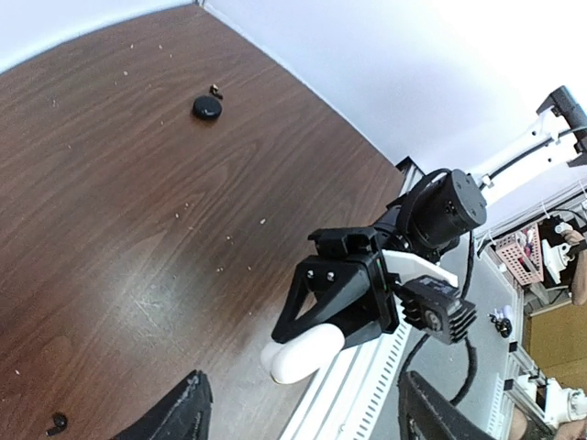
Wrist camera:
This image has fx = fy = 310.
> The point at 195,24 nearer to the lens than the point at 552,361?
Yes
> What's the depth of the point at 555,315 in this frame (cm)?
212.1 centimetres
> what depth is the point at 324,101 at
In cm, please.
67.0 centimetres
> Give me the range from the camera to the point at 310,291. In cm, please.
25.0 centimetres
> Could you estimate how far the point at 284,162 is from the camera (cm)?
51.9 centimetres
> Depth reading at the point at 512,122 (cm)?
54.2 centimetres
